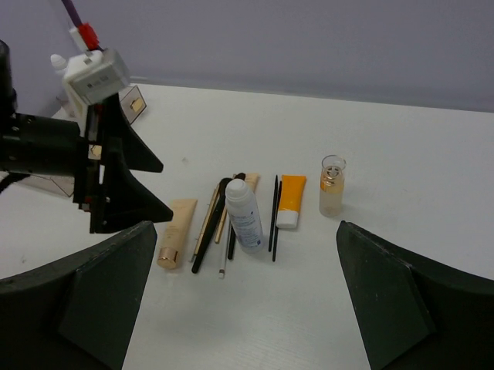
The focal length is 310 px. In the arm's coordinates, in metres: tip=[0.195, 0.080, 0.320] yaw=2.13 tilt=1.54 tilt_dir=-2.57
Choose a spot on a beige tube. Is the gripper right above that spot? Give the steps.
Beige tube: pixel (182, 207)
Spot straight below the gripper: (284, 352)
Gap right in the picture ≈ -0.170 m
Gap up in the picture ≈ 0.241 m
Picture right, in the arm's axes = (cos(yaw), sin(yaw)) = (cos(2.13), sin(2.13)) = (-0.531, 0.848)
Picture up, in the arm's axes = (-sin(yaw), cos(yaw)) = (-0.848, -0.531)
Move = gap right * picture right + gap up * picture up = -0.170 * (-0.531, 0.848) + 0.241 * (-0.848, -0.531) = (-0.114, -0.272) m
Target = tip + move = (0.195, 0.080) + (-0.114, -0.272) = (0.081, -0.192) m
Distance to move = sqrt((-0.114)^2 + (-0.272)^2) = 0.295 m
Lined up (within 0.02 m)? 0.295 >= 0.02, so no
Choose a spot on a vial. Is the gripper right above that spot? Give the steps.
Vial: pixel (333, 163)
Spot straight below the gripper: (284, 352)
Gap right in the picture ≈ 0.094 m
Gap up in the picture ≈ 0.226 m
Picture right, in the arm's axes = (cos(yaw), sin(yaw)) = (cos(2.13), sin(2.13)) = (-0.531, 0.848)
Picture up, in the arm's axes = (-sin(yaw), cos(yaw)) = (-0.848, -0.531)
Move = gap right * picture right + gap up * picture up = 0.094 * (-0.531, 0.848) + 0.226 * (-0.848, -0.531) = (-0.242, -0.040) m
Target = tip + move = (0.195, 0.080) + (-0.242, -0.040) = (-0.047, 0.040) m
Distance to move = sqrt((-0.242)^2 + (-0.040)^2) = 0.245 m
Lined up (within 0.02 m)? 0.245 >= 0.02, so no
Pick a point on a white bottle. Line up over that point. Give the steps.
White bottle: pixel (241, 203)
Spot straight below the gripper: (284, 352)
Gap right in the picture ≈ -0.038 m
Gap up in the picture ≈ 0.152 m
Picture right, in the arm's axes = (cos(yaw), sin(yaw)) = (cos(2.13), sin(2.13)) = (-0.531, 0.848)
Picture up, in the arm's axes = (-sin(yaw), cos(yaw)) = (-0.848, -0.531)
Move = gap right * picture right + gap up * picture up = -0.038 * (-0.531, 0.848) + 0.152 * (-0.848, -0.531) = (-0.109, -0.113) m
Target = tip + move = (0.195, 0.080) + (-0.109, -0.113) = (0.086, -0.033) m
Distance to move = sqrt((-0.109)^2 + (-0.113)^2) = 0.157 m
Lined up before the move (within 0.02 m)? 0.157 >= 0.02, so no
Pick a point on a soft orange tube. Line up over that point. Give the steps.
Soft orange tube: pixel (292, 189)
Spot straight below the gripper: (284, 352)
Gap right in the picture ≈ 0.033 m
Gap up in the picture ≈ 0.260 m
Picture right, in the arm's axes = (cos(yaw), sin(yaw)) = (cos(2.13), sin(2.13)) = (-0.531, 0.848)
Picture up, in the arm's axes = (-sin(yaw), cos(yaw)) = (-0.848, -0.531)
Move = gap right * picture right + gap up * picture up = 0.033 * (-0.531, 0.848) + 0.260 * (-0.848, -0.531) = (-0.238, -0.110) m
Target = tip + move = (0.195, 0.080) + (-0.238, -0.110) = (-0.043, -0.030) m
Distance to move = sqrt((-0.238)^2 + (-0.110)^2) = 0.262 m
Lined up before the move (within 0.02 m)? 0.262 >= 0.02, so no
